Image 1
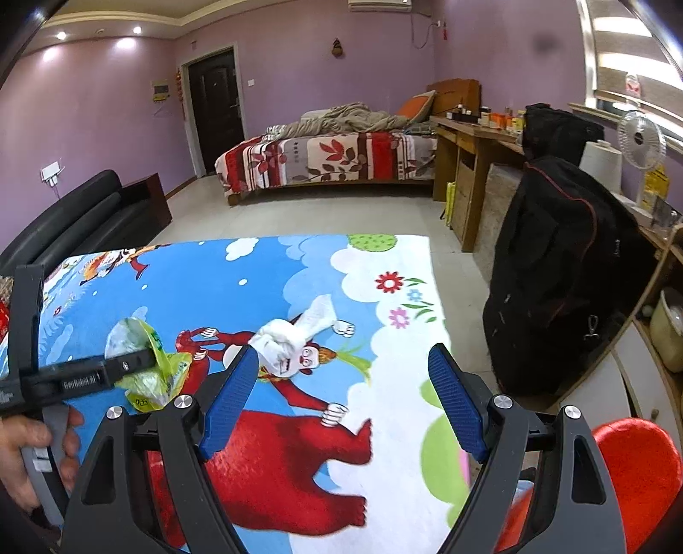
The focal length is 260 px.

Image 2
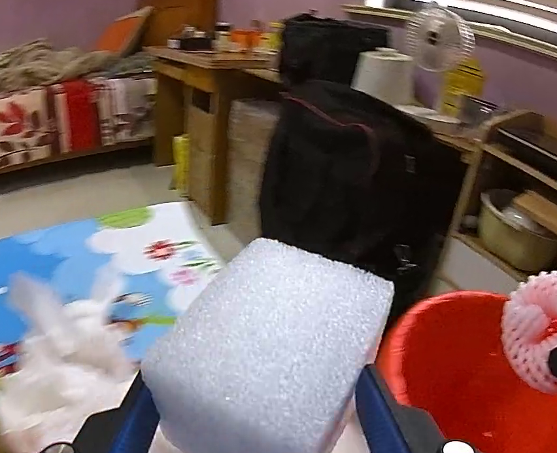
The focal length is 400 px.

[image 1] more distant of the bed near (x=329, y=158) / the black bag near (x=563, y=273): The bed
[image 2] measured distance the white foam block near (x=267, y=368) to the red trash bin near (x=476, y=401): 450 millimeters
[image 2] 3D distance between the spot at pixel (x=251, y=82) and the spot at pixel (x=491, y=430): 1398 millimeters
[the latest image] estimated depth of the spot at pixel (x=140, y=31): 2731 millimeters
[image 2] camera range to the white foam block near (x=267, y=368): 94 millimeters
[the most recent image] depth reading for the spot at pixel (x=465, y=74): 1004 millimeters
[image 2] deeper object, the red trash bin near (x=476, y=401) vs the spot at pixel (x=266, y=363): The red trash bin near (x=476, y=401)
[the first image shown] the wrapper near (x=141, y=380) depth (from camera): 165 millimeters
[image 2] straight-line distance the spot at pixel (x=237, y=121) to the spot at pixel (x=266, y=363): 1437 millimeters
